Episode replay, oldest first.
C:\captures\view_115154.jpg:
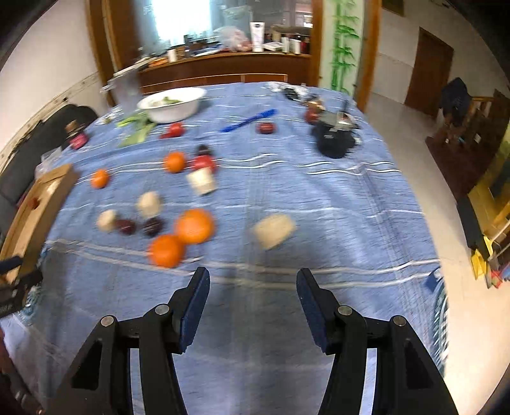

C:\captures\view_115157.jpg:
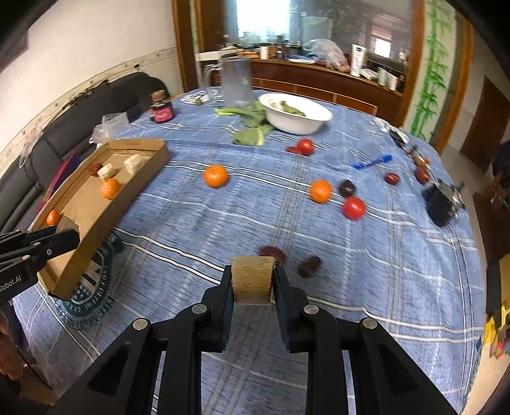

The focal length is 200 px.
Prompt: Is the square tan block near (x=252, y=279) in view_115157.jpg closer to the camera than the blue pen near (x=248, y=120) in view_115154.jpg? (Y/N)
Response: Y

